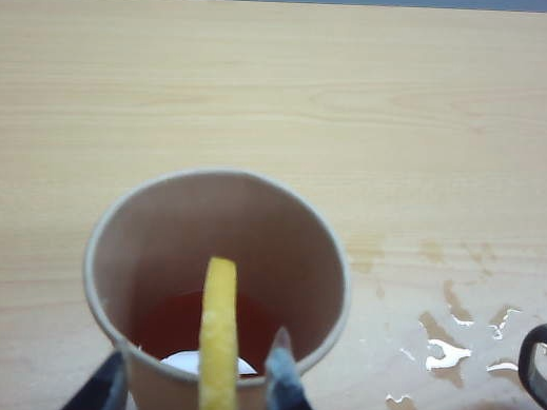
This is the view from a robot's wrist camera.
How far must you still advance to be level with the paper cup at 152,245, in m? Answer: 0.070 m from the fingertips.
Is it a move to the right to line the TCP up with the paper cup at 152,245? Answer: No.
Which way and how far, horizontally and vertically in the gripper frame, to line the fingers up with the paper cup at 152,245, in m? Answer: Go 0.023 m to the left and 0.021 m down.
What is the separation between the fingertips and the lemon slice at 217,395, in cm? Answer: approx 1.5 cm
